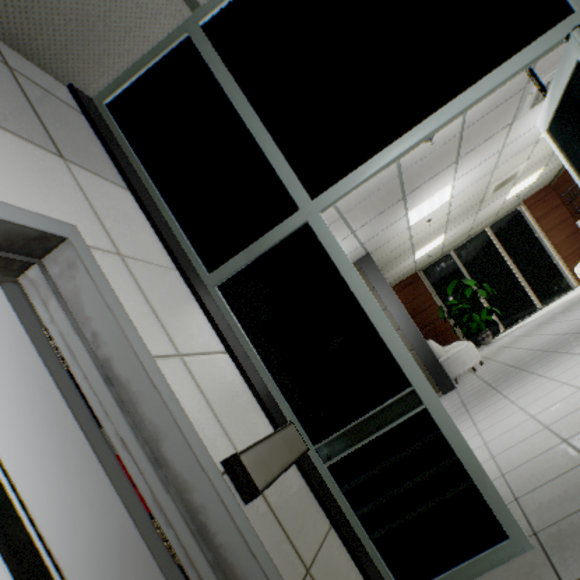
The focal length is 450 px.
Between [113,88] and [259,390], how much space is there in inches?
74.9

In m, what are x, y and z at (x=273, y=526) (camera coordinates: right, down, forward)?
(-0.06, 0.91, 1.64)

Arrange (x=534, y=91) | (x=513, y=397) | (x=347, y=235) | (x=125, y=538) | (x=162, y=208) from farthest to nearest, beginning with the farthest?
(x=347, y=235), (x=534, y=91), (x=513, y=397), (x=162, y=208), (x=125, y=538)

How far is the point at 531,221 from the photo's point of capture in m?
14.0

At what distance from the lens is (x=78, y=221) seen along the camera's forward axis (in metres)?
1.92

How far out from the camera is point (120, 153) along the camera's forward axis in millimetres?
2720

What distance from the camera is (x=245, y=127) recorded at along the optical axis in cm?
261

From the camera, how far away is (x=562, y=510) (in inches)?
79.6

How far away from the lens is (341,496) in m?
2.19

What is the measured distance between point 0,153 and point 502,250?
1488cm

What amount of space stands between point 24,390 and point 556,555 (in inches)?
89.1

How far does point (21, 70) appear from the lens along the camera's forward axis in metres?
2.38

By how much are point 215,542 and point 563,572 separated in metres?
1.43

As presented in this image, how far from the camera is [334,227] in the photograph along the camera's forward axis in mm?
6855

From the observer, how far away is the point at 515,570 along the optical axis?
1803 millimetres

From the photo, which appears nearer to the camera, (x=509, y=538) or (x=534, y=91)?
(x=509, y=538)

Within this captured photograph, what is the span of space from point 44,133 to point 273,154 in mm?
1012

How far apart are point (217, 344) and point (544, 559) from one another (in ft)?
6.02

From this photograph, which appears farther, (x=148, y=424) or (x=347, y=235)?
(x=347, y=235)

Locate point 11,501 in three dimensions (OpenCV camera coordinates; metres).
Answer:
(-1.08, 0.85, 1.84)

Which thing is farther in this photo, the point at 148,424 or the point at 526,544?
the point at 526,544

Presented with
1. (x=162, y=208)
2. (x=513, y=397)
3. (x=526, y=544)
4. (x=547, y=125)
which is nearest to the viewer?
(x=526, y=544)

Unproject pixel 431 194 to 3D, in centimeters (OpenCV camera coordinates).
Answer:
(258, -167, 806)
